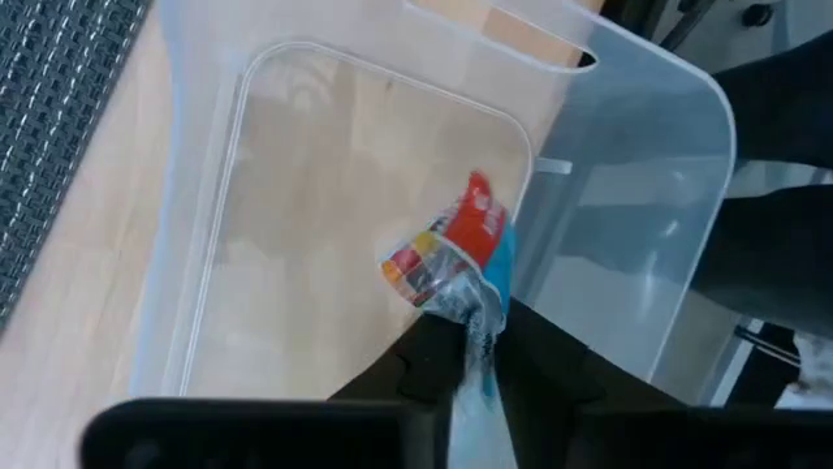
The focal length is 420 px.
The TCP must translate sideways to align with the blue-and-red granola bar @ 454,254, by 0.1in to the left.
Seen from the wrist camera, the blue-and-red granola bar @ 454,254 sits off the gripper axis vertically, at 0.8in up.
